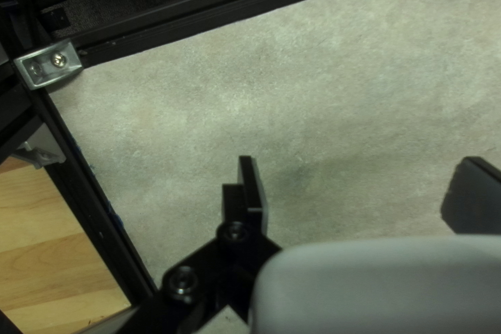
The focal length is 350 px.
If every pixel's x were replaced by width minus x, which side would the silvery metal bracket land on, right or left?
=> right
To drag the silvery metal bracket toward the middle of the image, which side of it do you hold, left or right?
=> right
